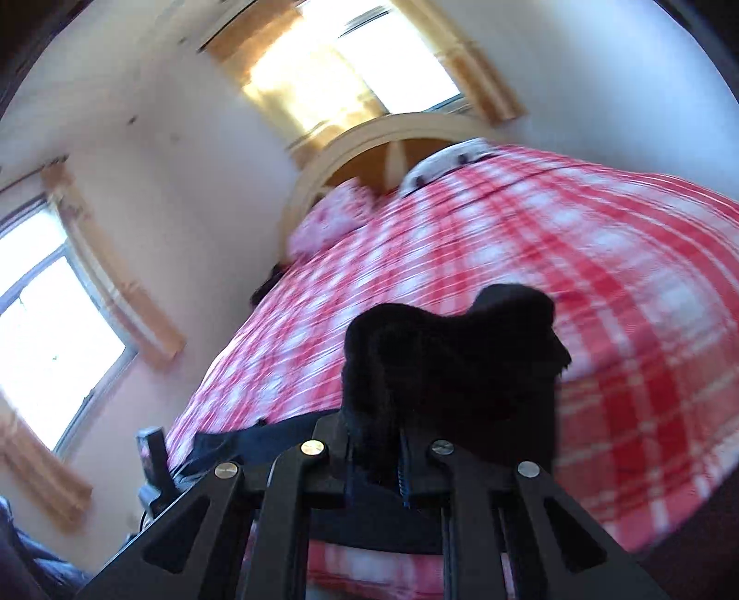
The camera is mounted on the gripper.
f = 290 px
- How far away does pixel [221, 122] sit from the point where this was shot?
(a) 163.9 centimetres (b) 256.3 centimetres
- (a)
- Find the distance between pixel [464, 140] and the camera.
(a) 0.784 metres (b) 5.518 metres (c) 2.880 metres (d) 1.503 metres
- (d)
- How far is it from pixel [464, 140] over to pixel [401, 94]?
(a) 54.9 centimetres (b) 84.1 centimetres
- (a)
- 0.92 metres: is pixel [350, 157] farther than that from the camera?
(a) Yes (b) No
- (a)
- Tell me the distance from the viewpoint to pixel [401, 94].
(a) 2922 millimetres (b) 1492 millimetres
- (b)
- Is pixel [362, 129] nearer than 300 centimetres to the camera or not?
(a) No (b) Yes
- (b)
